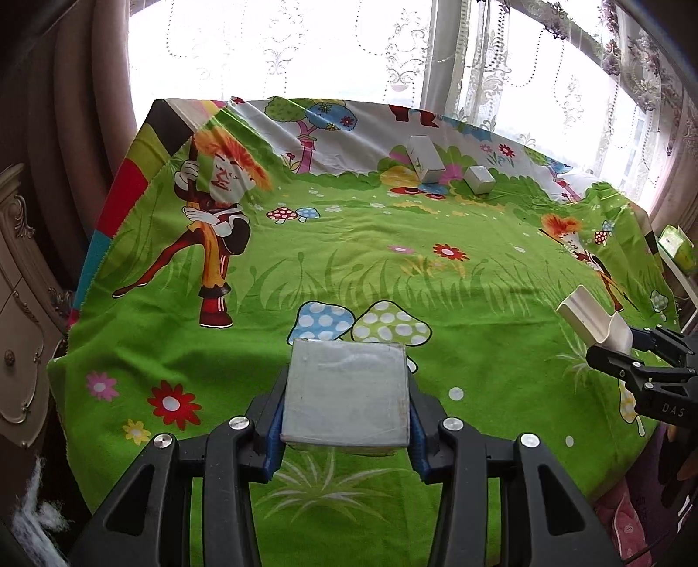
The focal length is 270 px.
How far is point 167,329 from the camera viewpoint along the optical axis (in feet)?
0.517

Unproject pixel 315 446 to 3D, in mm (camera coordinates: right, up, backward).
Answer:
(-9, -46, -77)

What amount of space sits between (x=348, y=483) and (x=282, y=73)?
634 millimetres

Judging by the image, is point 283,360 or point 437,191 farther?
point 437,191

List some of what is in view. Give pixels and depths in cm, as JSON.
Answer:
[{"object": "grey square box", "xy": [347, 395], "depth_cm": 8.5}, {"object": "cartoon tablecloth", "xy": [458, 305], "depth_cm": 21.9}]

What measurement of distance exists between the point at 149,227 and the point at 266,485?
0.222m

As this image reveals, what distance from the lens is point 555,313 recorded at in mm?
222

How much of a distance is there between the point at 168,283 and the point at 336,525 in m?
0.193

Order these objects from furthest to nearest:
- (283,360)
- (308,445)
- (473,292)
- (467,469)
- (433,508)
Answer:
(473,292) > (283,360) > (433,508) > (308,445) > (467,469)

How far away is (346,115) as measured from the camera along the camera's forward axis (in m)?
0.424

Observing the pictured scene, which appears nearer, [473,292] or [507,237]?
[473,292]

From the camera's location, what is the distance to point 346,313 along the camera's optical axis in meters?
0.203

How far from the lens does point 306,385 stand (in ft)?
0.285

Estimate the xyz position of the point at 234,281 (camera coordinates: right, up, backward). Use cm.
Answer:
(-9.6, 1.7, -22.3)

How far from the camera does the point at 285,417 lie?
0.261ft

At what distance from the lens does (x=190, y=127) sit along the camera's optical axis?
0.214 meters

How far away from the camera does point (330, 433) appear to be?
0.251 feet

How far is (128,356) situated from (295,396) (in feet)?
0.405
